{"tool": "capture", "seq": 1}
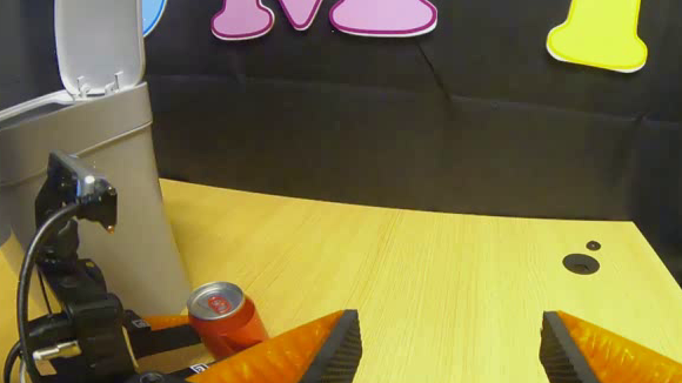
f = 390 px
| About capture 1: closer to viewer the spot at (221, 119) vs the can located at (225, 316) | the can located at (225, 316) |
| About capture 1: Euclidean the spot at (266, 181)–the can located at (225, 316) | 43.9 cm |
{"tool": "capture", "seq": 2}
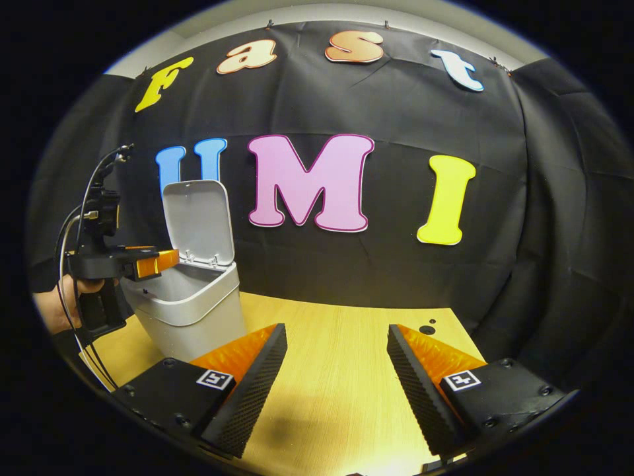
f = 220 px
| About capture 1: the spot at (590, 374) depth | 8.1 cm |
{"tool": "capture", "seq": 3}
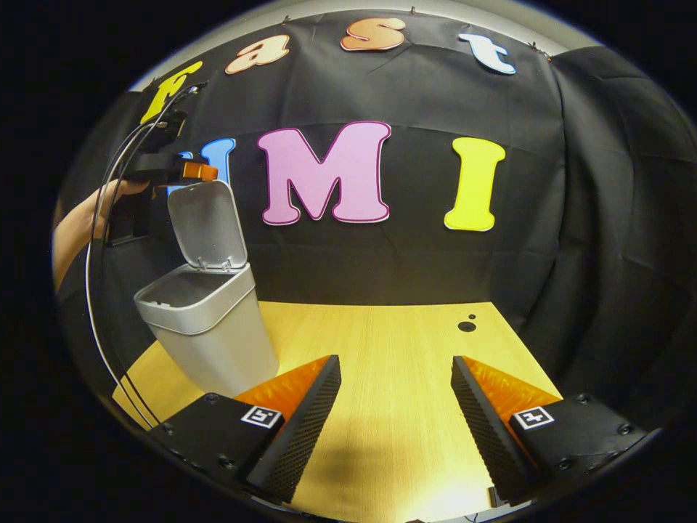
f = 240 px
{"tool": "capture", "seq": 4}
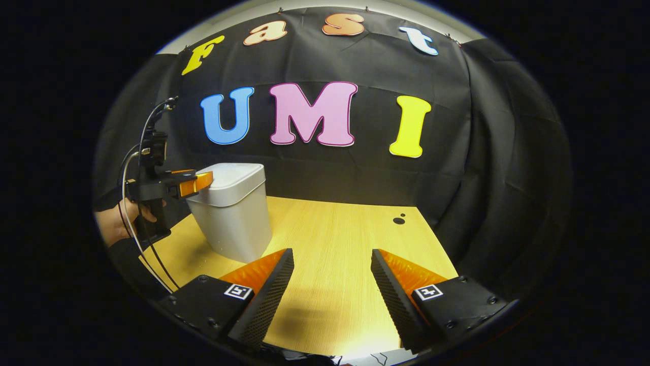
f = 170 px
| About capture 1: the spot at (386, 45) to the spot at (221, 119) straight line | 31.8 cm |
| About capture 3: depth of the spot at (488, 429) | 5.6 cm |
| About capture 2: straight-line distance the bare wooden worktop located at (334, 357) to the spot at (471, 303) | 58.4 cm |
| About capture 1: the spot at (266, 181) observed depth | 68.0 cm |
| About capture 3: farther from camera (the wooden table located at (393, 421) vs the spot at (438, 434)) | the wooden table located at (393, 421) |
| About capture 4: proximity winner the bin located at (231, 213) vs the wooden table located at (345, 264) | the bin |
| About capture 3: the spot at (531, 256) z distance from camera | 59.9 cm |
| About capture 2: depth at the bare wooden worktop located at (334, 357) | 45.8 cm |
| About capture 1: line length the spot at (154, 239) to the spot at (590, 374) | 40.4 cm |
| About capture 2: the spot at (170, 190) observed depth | 36.1 cm |
